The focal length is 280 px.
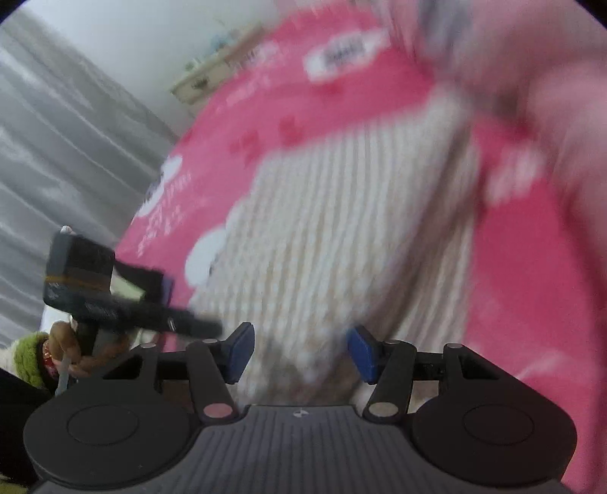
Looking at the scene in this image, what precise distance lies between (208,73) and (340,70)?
967mm

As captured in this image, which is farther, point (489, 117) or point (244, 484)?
point (489, 117)

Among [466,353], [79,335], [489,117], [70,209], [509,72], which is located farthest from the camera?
[70,209]

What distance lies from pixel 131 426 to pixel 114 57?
1.863 metres

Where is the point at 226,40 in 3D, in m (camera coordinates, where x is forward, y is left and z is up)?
(1.300, 0.465, 1.338)

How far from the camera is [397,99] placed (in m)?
0.410

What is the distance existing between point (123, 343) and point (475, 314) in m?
0.329

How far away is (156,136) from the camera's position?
135.0cm

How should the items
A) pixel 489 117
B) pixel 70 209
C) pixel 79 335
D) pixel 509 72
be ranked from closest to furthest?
pixel 509 72, pixel 79 335, pixel 489 117, pixel 70 209

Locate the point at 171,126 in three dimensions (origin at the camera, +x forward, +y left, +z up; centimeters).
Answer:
(144.5, 79.7, 80.3)

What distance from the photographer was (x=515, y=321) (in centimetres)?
17.5

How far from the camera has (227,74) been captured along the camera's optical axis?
1.130 metres

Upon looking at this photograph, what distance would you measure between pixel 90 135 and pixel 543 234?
5.516 feet

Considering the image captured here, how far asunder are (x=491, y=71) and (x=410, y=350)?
29.7 centimetres

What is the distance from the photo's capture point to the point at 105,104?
1077mm

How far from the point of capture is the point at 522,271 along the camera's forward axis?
0.616ft

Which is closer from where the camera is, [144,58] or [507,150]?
[507,150]

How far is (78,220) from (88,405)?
4.948ft

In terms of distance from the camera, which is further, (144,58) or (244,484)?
(144,58)

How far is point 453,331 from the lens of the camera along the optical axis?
7.79 inches

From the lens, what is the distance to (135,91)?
122.6 cm

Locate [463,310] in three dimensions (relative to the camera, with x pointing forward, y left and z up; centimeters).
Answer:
(20.4, -13.4, -4.3)

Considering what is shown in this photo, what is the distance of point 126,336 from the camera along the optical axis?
0.238 m
